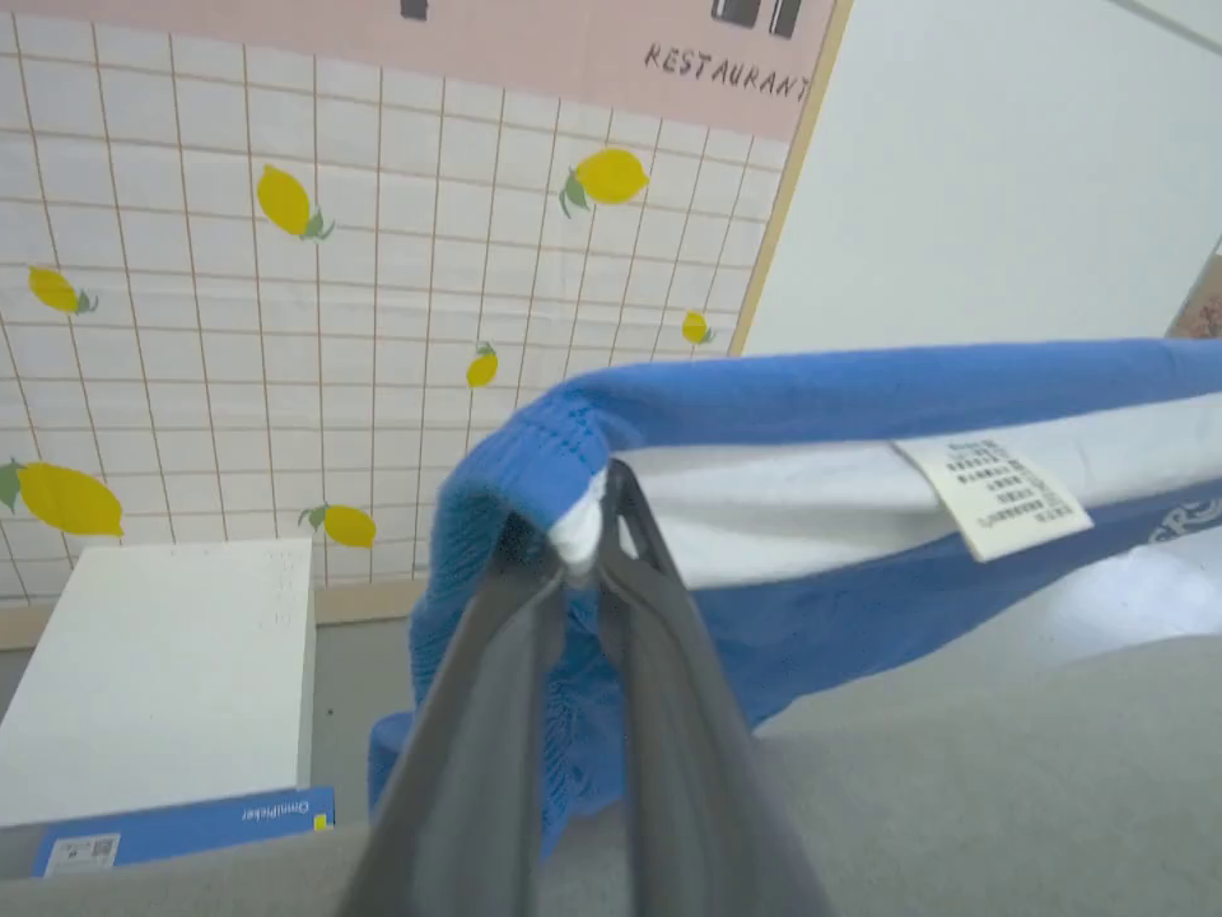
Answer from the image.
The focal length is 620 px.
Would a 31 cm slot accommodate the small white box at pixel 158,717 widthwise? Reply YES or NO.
YES
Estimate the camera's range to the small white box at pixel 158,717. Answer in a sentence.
From the viewpoint of this photo, the small white box at pixel 158,717 is 0.484 m away.
